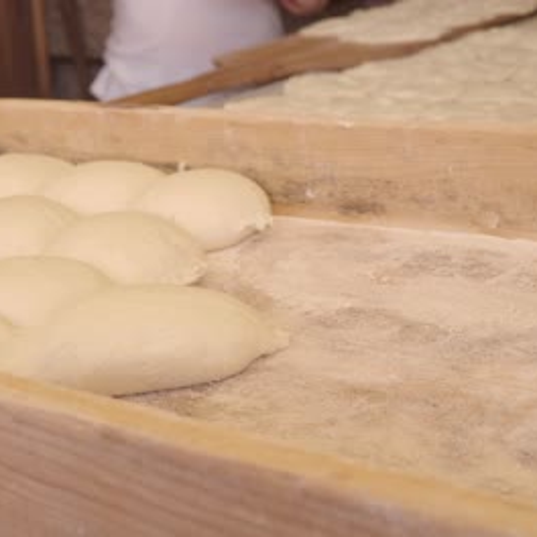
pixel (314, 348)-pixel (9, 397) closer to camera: pixel (9, 397)
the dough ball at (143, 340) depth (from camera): 855 millimetres
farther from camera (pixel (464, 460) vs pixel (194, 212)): pixel (194, 212)
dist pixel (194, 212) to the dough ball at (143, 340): 196 millimetres
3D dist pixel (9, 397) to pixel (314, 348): 242 millimetres
